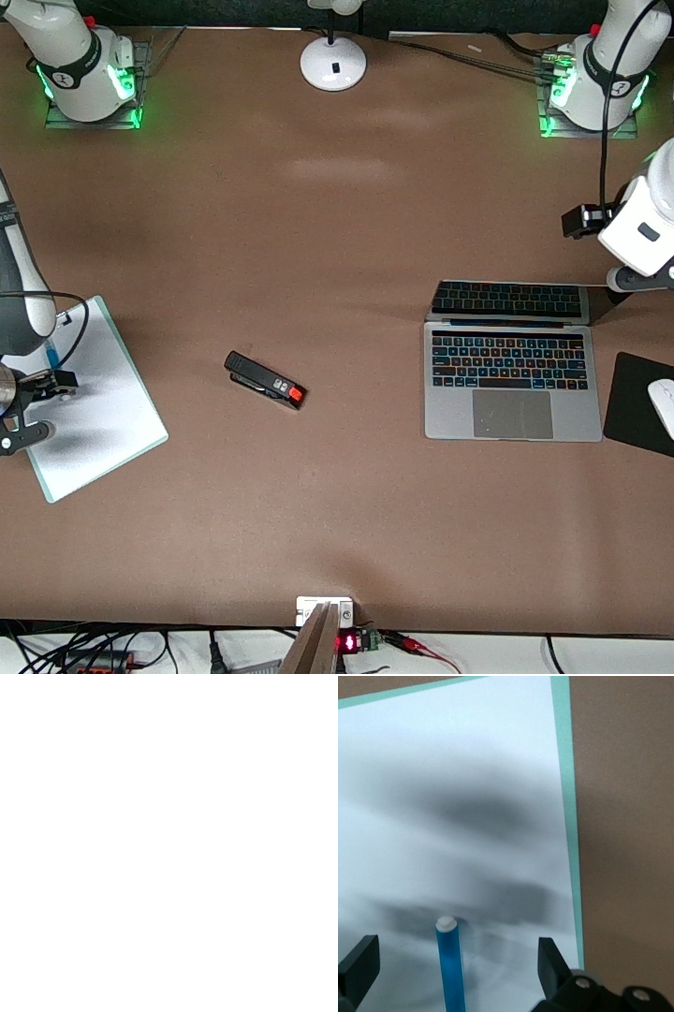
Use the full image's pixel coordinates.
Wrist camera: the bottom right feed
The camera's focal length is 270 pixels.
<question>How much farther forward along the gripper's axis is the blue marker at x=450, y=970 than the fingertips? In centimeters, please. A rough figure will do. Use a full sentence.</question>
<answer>Along the gripper's pointing direction, the blue marker at x=450, y=970 lies ahead of the fingertips by 3 cm.</answer>
